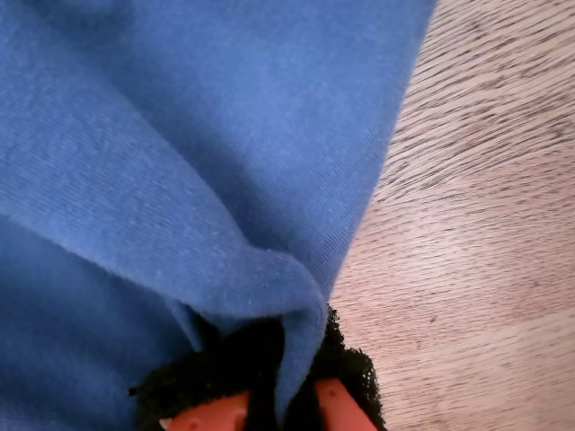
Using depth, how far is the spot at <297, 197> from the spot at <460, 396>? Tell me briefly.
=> The spot at <460, 396> lies at a distance from the spot at <297, 197> of about 17.2 centimeters.
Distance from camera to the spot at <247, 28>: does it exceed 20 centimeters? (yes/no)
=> no
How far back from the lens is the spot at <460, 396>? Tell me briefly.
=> In camera coordinates, the spot at <460, 396> has a depth of 17.9 centimeters.
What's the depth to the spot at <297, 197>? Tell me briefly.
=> Looking through the camera, the spot at <297, 197> is about 10.4 centimeters away.
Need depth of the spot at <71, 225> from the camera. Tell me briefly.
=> Along the camera's viewing axis, the spot at <71, 225> is 7.8 centimeters out.
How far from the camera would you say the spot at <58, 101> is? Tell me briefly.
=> Relative to the camera, the spot at <58, 101> sits at a depth of 7.4 centimeters.
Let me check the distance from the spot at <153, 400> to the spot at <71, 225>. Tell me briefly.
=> Taking depth into account, the spot at <153, 400> and the spot at <71, 225> are 4.7 centimeters apart.
